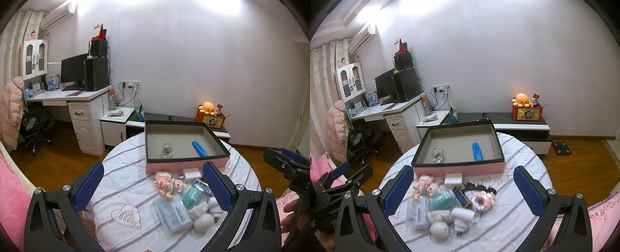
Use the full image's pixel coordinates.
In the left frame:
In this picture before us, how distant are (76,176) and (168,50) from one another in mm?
1711

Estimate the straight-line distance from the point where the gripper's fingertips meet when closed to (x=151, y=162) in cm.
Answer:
18.8

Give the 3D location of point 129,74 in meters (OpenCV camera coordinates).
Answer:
(-0.279, -0.645, 1.334)

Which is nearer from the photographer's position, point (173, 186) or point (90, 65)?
point (173, 186)

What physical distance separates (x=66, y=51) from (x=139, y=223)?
2.160 meters

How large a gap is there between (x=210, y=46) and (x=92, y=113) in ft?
4.940

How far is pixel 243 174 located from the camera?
0.310 meters

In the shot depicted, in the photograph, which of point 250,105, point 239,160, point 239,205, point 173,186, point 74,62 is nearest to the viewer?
point 239,205

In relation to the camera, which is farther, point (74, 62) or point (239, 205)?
point (74, 62)

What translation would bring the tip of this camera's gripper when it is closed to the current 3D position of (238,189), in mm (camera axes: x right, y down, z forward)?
(60, 8, -72)

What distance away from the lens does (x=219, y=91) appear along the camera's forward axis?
128.0cm

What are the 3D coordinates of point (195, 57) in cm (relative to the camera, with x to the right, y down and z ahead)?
(49.3, -81.0, 113.5)

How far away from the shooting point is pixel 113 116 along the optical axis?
4.194 ft

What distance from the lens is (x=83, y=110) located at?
1.016 metres

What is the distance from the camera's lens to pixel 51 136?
150.1cm

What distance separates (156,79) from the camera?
4.366ft

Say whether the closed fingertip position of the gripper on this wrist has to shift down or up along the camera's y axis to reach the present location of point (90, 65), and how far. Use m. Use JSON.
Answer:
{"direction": "up", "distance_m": 0.680}

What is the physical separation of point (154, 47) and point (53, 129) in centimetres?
218.0

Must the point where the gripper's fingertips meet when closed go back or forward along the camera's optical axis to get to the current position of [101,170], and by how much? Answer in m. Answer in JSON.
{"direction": "back", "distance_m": 0.032}

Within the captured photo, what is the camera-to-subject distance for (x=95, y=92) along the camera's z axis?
1.097 m

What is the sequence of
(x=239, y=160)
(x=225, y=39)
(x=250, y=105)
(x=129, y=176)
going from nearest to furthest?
(x=129, y=176) → (x=239, y=160) → (x=225, y=39) → (x=250, y=105)

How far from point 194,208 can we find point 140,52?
1.459m

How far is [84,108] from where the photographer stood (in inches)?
39.70

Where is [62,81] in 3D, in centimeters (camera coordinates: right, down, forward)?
(-129.4, -66.1, 126.4)

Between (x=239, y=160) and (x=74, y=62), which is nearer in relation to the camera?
(x=239, y=160)

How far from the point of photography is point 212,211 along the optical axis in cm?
18.7

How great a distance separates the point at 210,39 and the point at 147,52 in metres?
0.785
